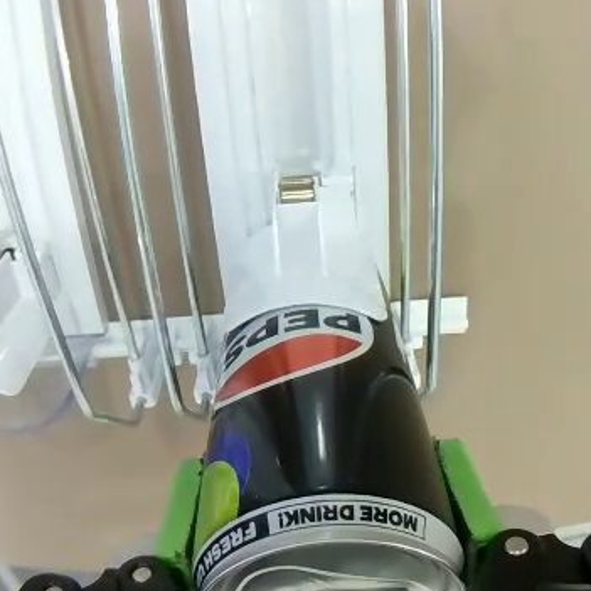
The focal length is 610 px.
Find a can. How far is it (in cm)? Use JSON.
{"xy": [327, 548], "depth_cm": 9.7}
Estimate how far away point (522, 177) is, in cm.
22.4
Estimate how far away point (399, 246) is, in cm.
23.6
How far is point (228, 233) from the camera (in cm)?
22.1
